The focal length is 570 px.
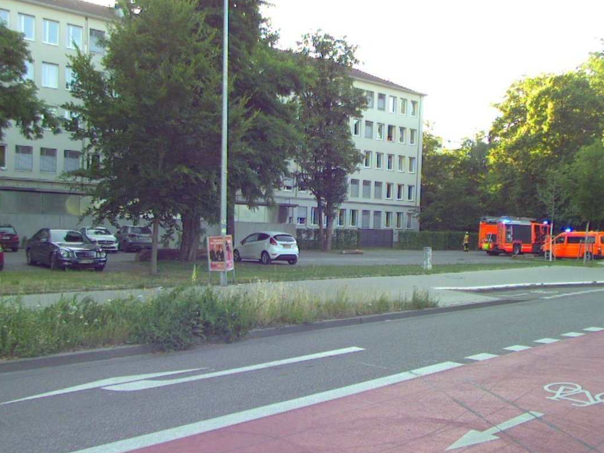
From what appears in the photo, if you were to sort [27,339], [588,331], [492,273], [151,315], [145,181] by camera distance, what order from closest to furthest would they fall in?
[27,339]
[151,315]
[588,331]
[145,181]
[492,273]

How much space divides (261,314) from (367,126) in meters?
56.4

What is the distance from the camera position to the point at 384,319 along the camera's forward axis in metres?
10.9

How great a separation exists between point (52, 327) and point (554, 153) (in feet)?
201

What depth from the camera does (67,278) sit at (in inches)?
571

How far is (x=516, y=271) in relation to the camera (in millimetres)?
23022

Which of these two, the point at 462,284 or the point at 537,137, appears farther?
the point at 537,137

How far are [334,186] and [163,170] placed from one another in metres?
28.6

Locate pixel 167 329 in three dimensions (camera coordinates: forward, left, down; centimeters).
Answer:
(775, 185, 137)

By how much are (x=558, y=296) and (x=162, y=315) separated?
12.3 m

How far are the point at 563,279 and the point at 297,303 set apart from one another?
14.9m

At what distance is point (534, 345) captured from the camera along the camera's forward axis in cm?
841

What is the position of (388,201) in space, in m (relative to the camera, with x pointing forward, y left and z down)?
(66.09, -9.71, -2.69)

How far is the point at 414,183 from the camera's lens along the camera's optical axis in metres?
69.2

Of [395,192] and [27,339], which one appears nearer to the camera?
[27,339]

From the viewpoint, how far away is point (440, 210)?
61.0 meters

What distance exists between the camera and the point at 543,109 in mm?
61955

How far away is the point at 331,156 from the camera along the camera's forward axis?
41538mm

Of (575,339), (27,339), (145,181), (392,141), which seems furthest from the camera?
(392,141)

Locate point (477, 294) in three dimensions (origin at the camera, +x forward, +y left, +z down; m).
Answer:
(15.03, -4.48, 1.69)

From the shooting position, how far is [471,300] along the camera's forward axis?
13.8 meters

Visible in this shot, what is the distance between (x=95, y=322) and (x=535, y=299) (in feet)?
39.0

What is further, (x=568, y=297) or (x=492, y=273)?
(x=492, y=273)
